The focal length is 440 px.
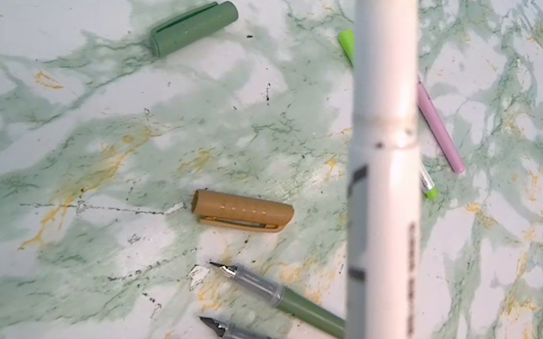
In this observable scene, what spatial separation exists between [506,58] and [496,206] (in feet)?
0.528

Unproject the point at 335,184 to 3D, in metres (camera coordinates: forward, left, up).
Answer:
(0.302, -0.046, -0.009)

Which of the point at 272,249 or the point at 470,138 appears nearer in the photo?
the point at 272,249

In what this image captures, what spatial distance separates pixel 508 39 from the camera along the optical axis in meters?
0.429

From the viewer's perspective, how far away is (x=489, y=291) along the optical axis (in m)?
0.339

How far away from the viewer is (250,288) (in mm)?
259

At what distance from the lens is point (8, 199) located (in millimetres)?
233

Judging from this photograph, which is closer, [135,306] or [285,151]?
[135,306]

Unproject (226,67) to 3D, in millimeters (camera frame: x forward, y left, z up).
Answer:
(288, 26, 62)

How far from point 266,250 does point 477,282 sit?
0.182 meters

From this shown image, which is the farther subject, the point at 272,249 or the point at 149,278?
the point at 272,249

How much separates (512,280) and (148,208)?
295 millimetres

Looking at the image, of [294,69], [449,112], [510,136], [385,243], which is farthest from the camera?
[510,136]

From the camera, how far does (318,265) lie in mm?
286

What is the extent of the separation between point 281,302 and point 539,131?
33.4 cm

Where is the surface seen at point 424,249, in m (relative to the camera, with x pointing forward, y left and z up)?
(0.322, -0.118, -0.056)

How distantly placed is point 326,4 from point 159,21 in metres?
0.126

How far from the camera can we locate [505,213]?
367mm

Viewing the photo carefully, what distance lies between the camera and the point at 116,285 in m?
0.242

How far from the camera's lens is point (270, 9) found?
1.017 feet

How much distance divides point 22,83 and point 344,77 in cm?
19.2

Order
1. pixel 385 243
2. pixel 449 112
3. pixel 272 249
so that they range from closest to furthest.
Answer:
pixel 385 243, pixel 272 249, pixel 449 112

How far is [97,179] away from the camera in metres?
0.248
